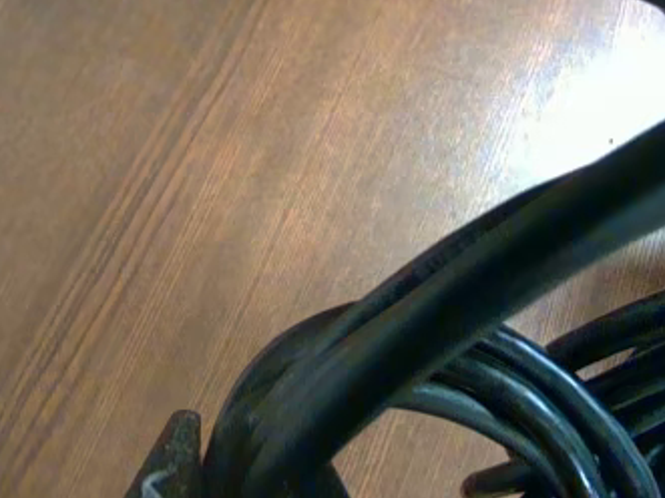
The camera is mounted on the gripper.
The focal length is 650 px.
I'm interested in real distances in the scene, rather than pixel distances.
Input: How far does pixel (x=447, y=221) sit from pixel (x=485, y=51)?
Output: 123 millimetres
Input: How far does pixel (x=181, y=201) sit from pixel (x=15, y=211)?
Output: 108 millimetres
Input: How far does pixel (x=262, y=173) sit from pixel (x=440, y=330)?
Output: 345 millimetres
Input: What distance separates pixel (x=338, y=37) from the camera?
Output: Around 437 millimetres.
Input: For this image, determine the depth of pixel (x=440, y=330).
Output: 73 millimetres from the camera.
